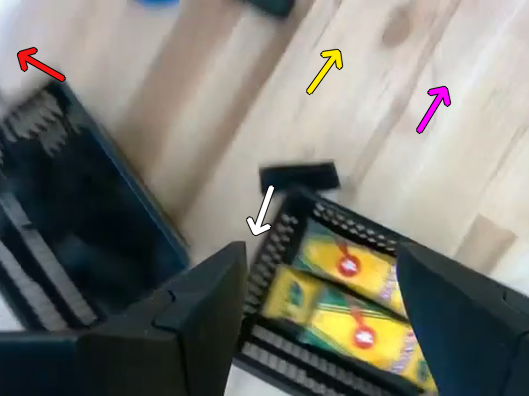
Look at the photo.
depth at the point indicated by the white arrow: 26.6cm
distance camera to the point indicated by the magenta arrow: 25.0cm
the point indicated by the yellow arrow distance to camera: 26.1cm
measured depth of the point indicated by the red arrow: 29.4cm
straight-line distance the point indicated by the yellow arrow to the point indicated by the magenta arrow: 8.3cm
